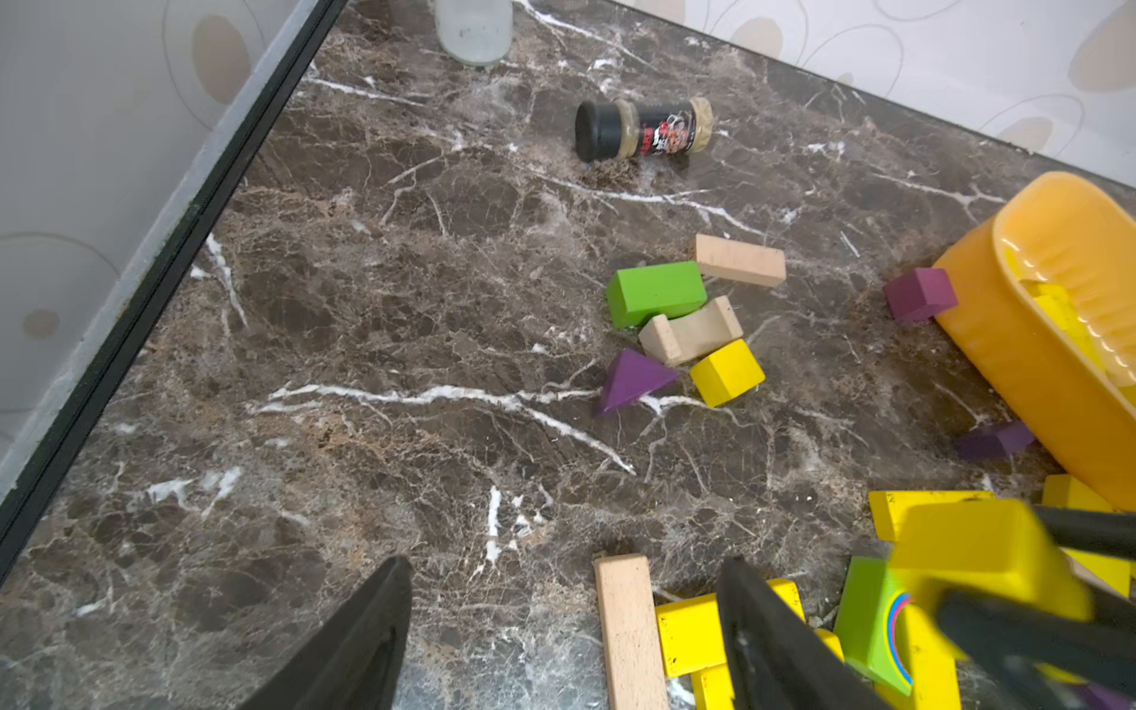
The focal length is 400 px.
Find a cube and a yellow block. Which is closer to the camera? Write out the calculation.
Cube: at (920, 294), depth: about 31.3 cm
Yellow block: at (728, 373), depth: about 26.0 cm
Depths: 26.0 < 31.3
Closer to the camera: yellow block
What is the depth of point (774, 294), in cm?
32.3
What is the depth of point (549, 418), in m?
0.26
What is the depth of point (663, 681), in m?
0.21
